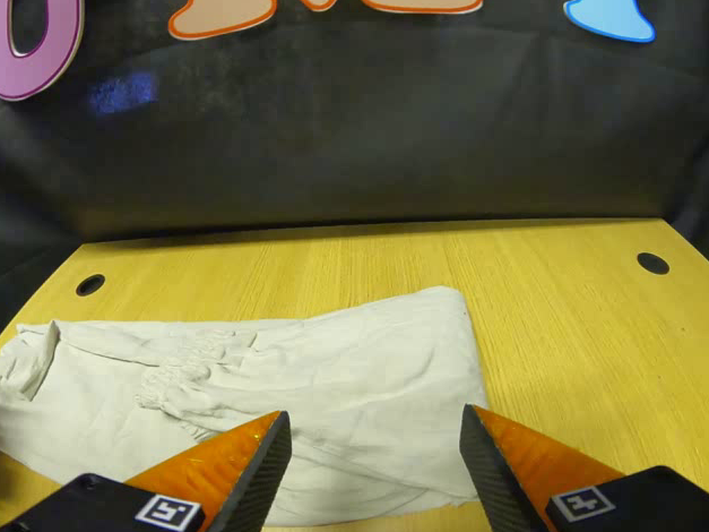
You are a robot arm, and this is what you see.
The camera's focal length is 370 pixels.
Question: What distance separates the table at (606, 358) from the camera? No need to be exact. Say it as you would aloud. (Use "unknown" if it's out of view.)
Answer: two hundred eighty-six millimetres

Question: Point to the trousers. (Use "unknown" if it's out of view.)
Answer: (277, 382)

Question: does the surface at (60, 207) sit further than 880 millimetres away from the lens
Write 1 for yes and 0 for no.
Answer: 0

Question: How much distance separates the camera from the surface at (184, 418)? No need to be exact. Say it as you would aloud.
Answer: two hundred sixty-two millimetres

